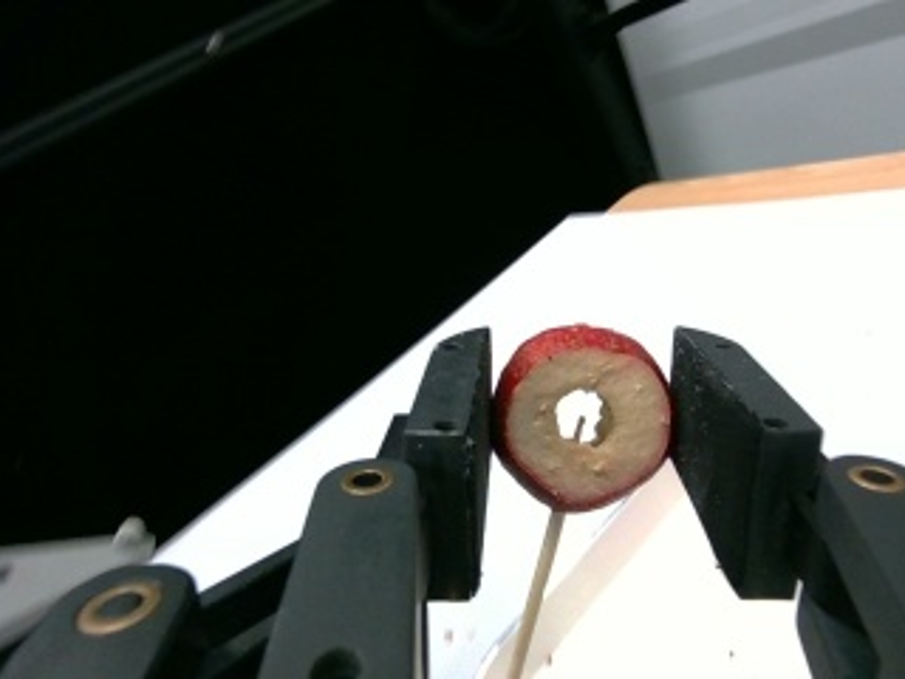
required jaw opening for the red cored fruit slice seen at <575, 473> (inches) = 0.9
